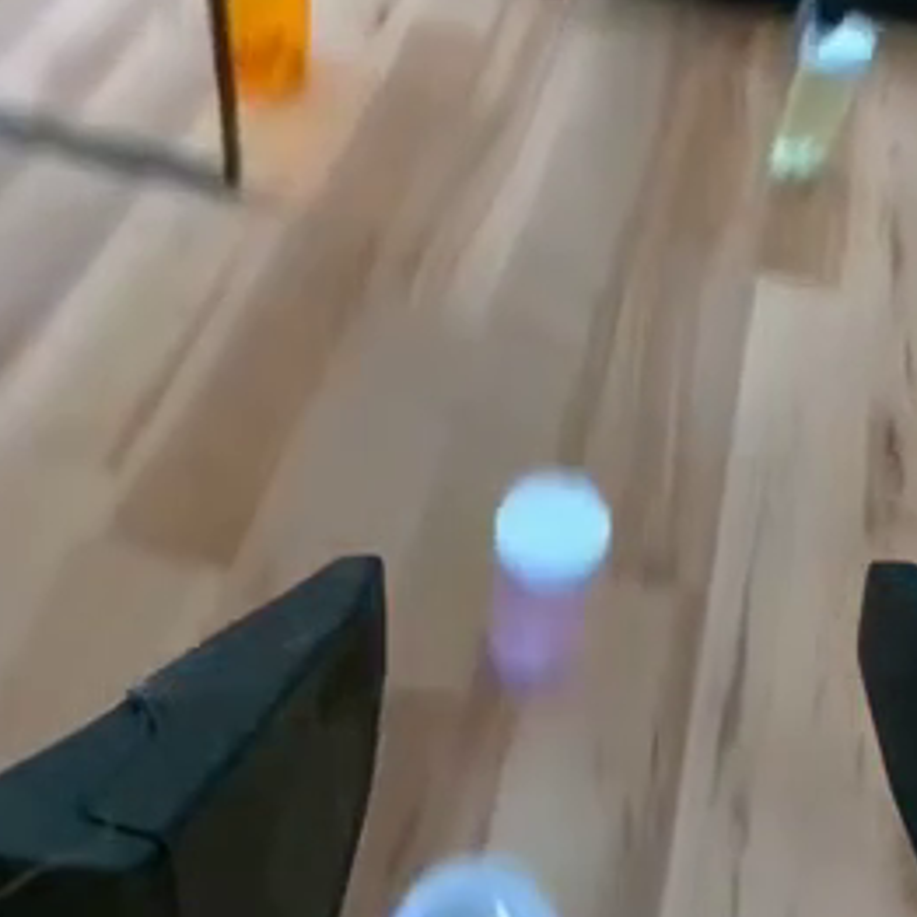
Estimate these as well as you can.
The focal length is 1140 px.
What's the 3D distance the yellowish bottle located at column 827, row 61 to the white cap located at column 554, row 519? 236 millimeters
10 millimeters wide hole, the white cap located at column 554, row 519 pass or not No
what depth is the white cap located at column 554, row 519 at 262 millimeters
